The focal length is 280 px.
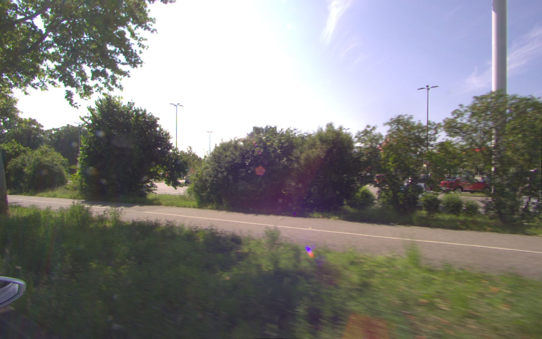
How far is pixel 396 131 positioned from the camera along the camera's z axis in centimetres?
943

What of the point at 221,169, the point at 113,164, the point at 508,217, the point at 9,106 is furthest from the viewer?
the point at 9,106

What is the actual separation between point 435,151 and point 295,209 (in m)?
5.68

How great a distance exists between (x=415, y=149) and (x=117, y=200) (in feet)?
50.5

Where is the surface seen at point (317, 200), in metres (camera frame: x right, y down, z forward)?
(1.76, 0.95, 10.47)

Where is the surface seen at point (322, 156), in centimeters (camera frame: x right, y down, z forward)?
(184, -61, 991)

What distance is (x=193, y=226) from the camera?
799cm

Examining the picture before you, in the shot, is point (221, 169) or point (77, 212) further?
point (221, 169)

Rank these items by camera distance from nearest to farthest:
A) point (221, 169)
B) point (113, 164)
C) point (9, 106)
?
point (221, 169) → point (113, 164) → point (9, 106)

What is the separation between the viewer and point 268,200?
11.8 meters

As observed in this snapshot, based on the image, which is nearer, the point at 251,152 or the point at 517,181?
the point at 517,181

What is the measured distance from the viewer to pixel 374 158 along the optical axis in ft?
32.9

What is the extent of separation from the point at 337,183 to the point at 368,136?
204cm

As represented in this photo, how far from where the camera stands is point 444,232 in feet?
22.8

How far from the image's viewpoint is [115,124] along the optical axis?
1758 cm

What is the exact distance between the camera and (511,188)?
7.63 meters

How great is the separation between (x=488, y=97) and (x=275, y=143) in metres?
8.05

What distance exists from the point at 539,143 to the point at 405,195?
3.72m

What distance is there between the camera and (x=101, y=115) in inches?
717

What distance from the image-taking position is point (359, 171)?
9.92 metres

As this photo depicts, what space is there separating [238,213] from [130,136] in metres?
10.6

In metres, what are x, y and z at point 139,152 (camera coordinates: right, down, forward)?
(-8.24, -1.30, 17.28)

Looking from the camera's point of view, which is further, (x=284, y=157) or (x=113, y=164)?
(x=113, y=164)
